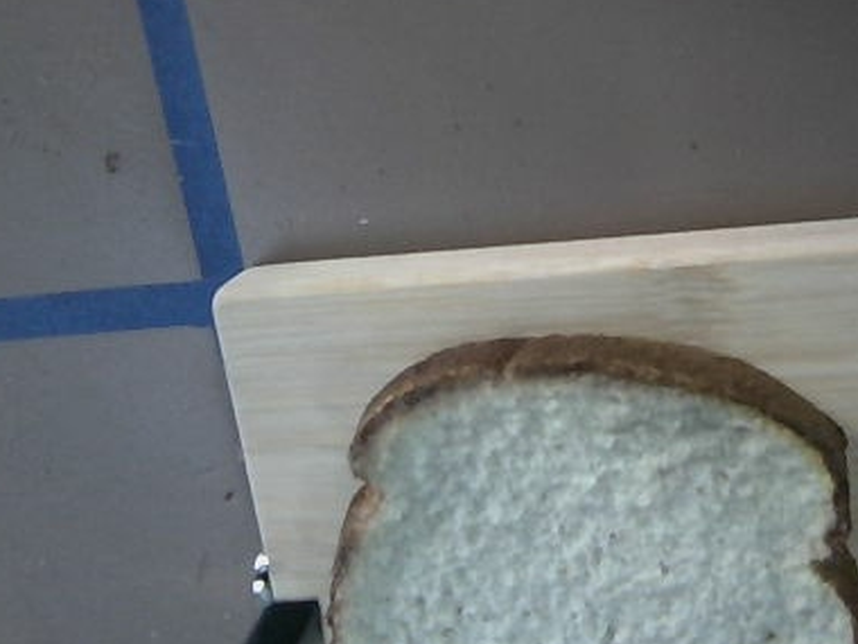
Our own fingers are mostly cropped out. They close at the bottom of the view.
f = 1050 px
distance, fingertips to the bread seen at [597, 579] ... 3.1 centimeters
